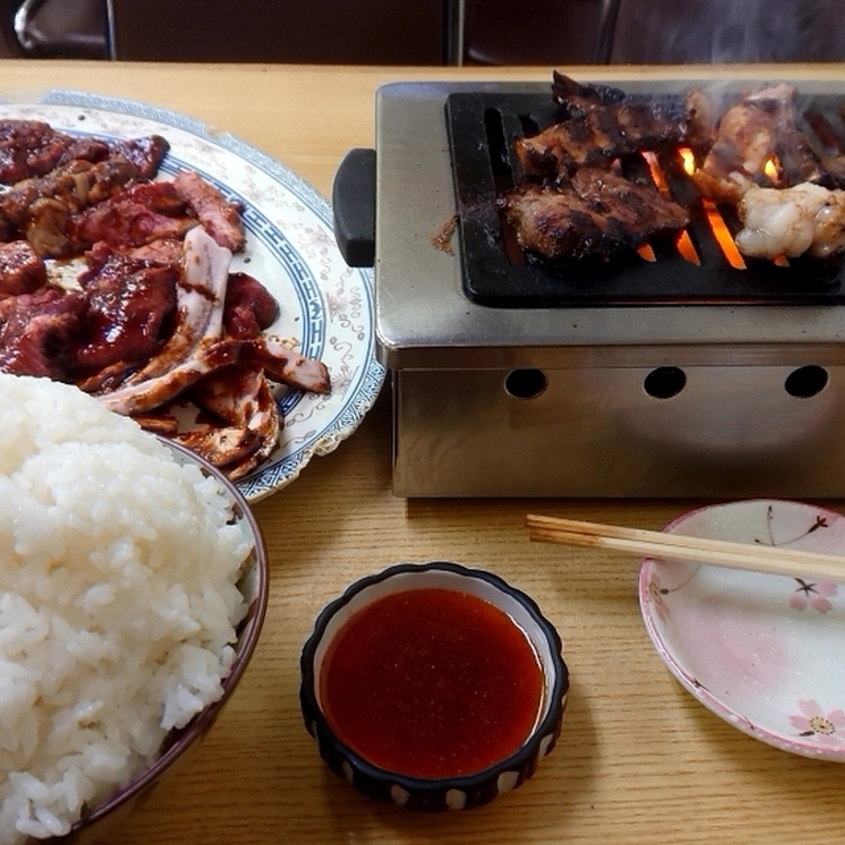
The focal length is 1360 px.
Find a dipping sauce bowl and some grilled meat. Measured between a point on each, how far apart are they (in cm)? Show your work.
Dipping sauce bowl: at (432, 685), depth ≈ 47.9 cm
Grilled meat: at (589, 215), depth ≈ 53.5 cm
Gap in the image plane ≈ 18.5 cm
Depth gap = 53.5 − 47.9 = 5.6 cm
Total distance = √(gap in the image plane² + depth gap²) = √(18.5² + 5.6²) = 19.3 cm
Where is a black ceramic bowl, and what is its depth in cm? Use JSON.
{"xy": [440, 782], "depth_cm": 44.3}
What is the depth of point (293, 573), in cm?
53.7
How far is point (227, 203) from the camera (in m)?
0.707
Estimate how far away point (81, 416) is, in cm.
44.8
